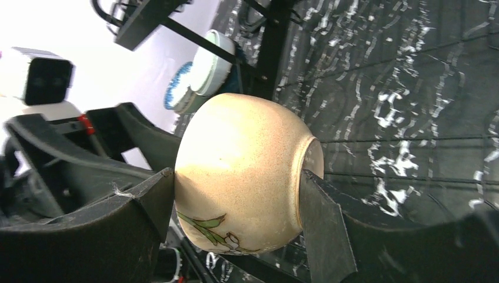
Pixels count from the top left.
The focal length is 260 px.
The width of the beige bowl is 0.07 m.
